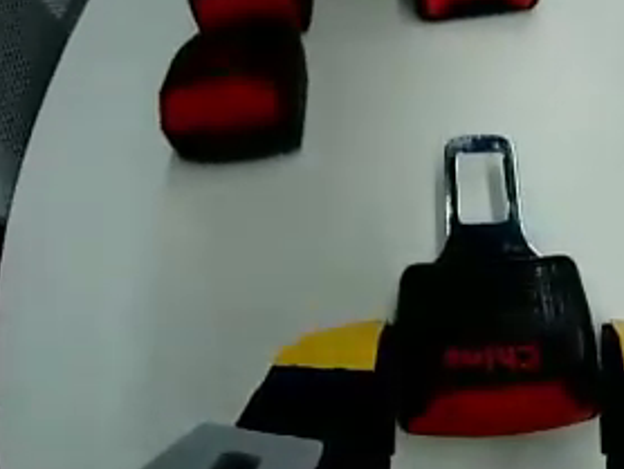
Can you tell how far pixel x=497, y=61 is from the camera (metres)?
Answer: 0.159
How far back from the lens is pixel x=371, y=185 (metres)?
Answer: 0.155
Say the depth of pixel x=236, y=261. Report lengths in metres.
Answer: 0.158
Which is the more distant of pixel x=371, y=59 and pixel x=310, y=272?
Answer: pixel x=371, y=59
